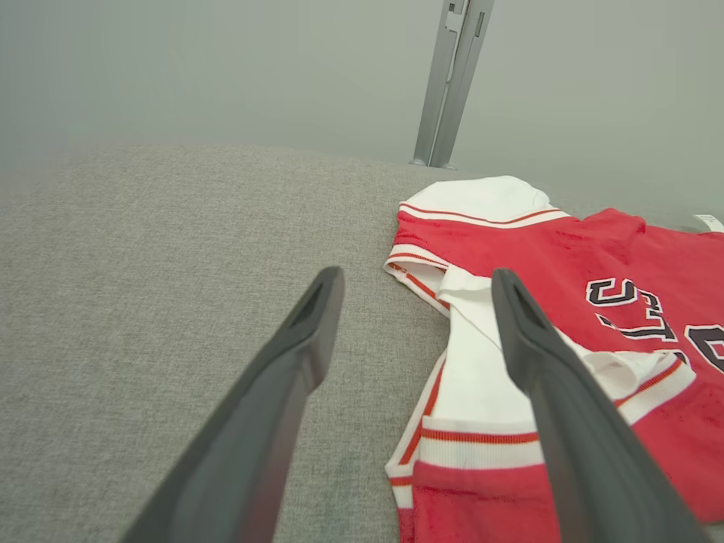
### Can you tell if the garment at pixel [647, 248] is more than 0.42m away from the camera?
no

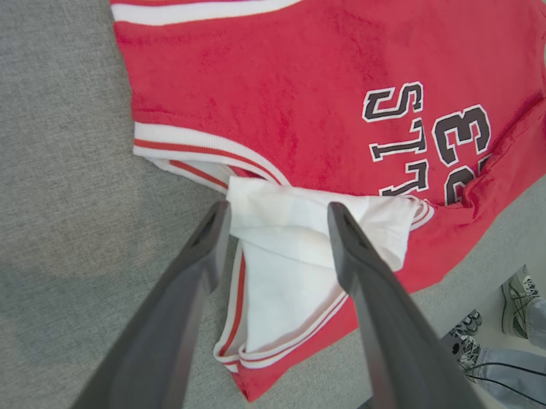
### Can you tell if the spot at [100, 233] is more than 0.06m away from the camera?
yes

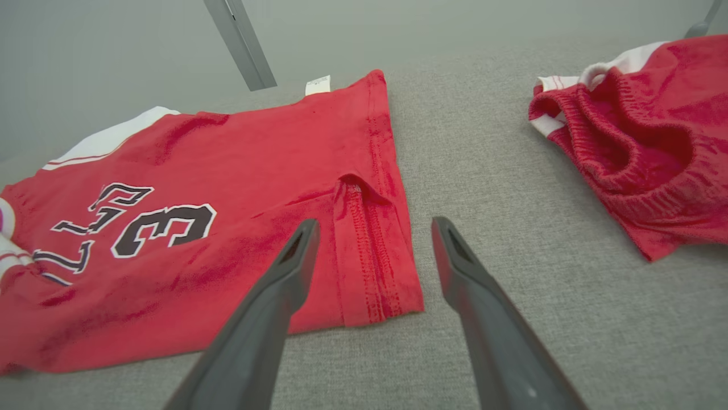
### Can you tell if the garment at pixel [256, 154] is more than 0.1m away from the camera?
yes

